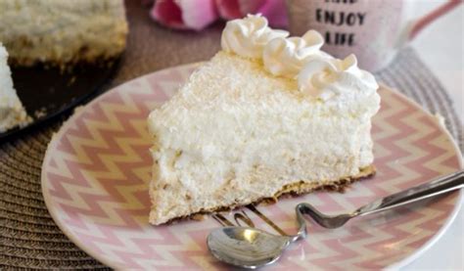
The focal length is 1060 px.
> Teleop here, how wide is the slice of cake @ (261, 123) so I can set the jaws (millimetres)? Answer in a sentence.
The slice of cake @ (261, 123) is roughly 75 mm across.
> What's the span of the cream swirl @ (335, 78) along its longest direction (millimetres)? Answer in a sentence.
The real-world length of the cream swirl @ (335, 78) comes to approximately 34 mm.
